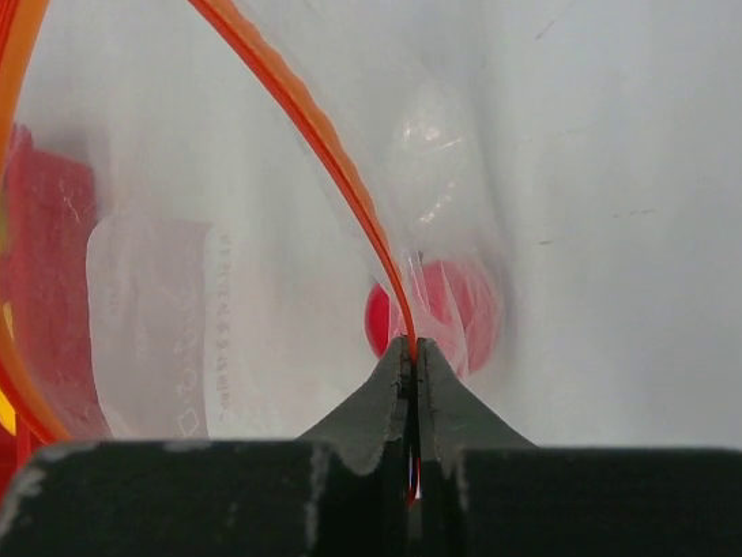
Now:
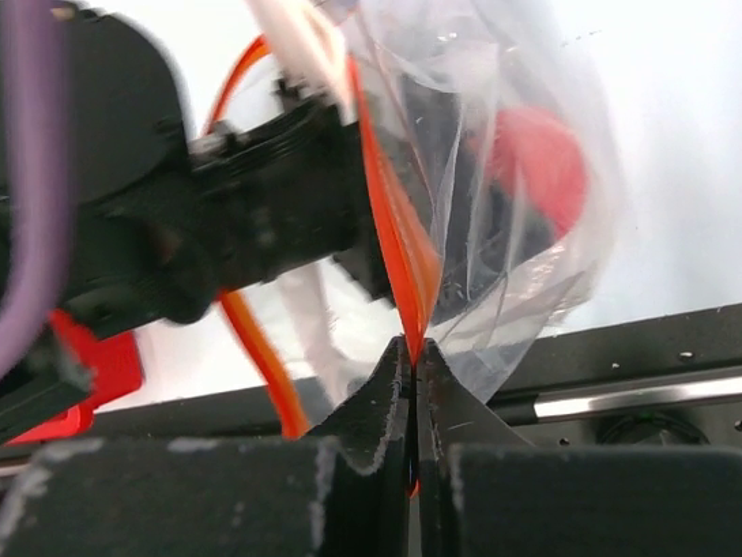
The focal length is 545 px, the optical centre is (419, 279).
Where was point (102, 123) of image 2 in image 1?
moved
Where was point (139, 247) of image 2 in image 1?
moved
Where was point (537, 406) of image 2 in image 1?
out of view
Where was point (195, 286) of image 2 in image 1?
moved
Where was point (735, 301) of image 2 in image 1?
out of view
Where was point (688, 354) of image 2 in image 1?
hidden
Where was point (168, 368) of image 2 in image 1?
hidden
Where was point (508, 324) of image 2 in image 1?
hidden
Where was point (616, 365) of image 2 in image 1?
hidden
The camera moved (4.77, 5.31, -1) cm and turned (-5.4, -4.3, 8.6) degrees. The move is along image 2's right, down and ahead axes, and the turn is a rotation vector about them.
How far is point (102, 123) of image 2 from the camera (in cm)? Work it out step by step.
Match in image 1: it moved, so can't triangulate
Depth by eye ~ 13.2 cm
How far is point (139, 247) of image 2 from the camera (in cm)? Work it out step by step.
Match in image 1: it moved, so can't triangulate
Depth by eye ~ 15.4 cm
